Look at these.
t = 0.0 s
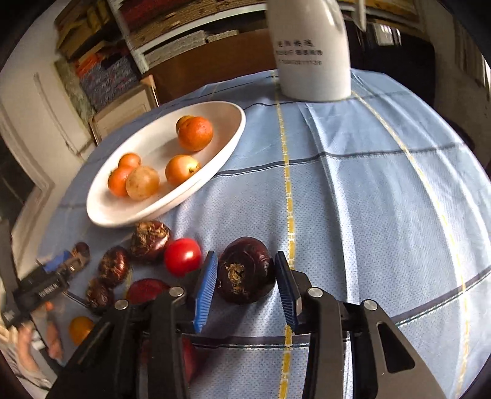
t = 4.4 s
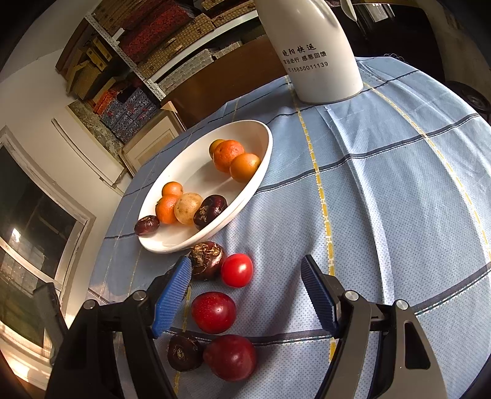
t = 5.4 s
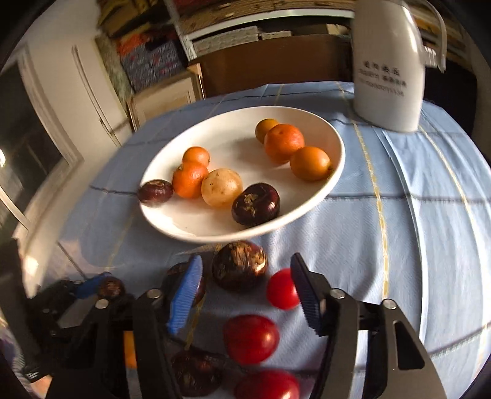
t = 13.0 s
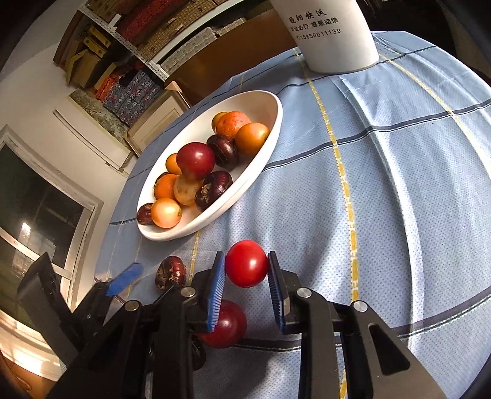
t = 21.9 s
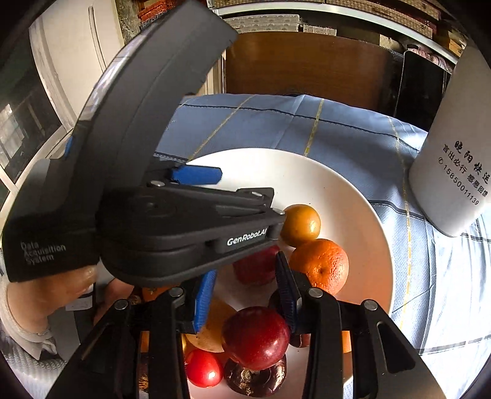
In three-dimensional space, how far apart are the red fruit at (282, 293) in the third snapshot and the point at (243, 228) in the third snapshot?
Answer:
Straight line: 72 mm.
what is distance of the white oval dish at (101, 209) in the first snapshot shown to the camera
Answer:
About 201 mm.
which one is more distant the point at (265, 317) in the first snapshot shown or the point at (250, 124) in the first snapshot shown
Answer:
Farther: the point at (250, 124) in the first snapshot shown
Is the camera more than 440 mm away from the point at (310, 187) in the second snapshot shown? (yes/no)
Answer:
No.
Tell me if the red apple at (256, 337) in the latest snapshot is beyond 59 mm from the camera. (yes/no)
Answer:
Yes.
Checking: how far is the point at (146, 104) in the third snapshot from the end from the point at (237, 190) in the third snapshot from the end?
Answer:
Straight line: 1333 mm.
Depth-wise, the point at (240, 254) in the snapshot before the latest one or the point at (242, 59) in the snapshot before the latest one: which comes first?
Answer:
the point at (240, 254) in the snapshot before the latest one
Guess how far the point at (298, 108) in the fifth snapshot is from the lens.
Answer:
Roughly 326 mm from the viewpoint.
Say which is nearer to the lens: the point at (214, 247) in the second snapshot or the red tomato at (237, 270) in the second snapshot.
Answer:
The red tomato at (237, 270) in the second snapshot is nearer.
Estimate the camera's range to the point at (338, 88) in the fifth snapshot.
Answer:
Around 692 mm.
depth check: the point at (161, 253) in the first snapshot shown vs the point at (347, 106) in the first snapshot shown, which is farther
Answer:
I think the point at (347, 106) in the first snapshot shown.
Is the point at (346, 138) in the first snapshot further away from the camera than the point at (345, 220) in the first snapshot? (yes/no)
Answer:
Yes.
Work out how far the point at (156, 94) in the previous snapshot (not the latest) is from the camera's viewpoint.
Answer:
It's roughly 1064 mm from the lens.
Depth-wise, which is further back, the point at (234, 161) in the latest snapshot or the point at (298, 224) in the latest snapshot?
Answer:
Farther: the point at (234, 161) in the latest snapshot
